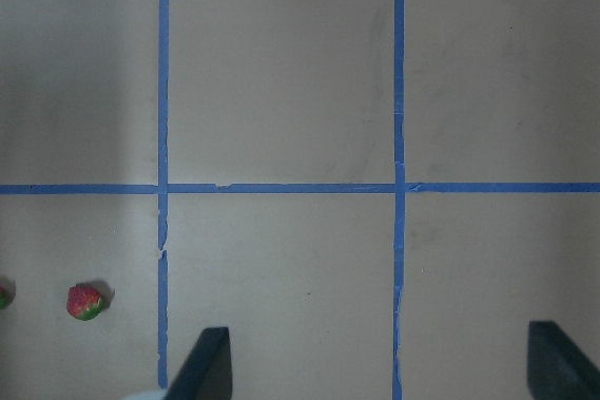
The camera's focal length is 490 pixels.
Based on this wrist cam shot, is the red strawberry at (85,300) left of where the TCP is now? Yes or no?
Yes.
find the forward offset of the red strawberry at (85,300) from the fingertips along the tool axis
(in cm) Leave out the unit.
31.2
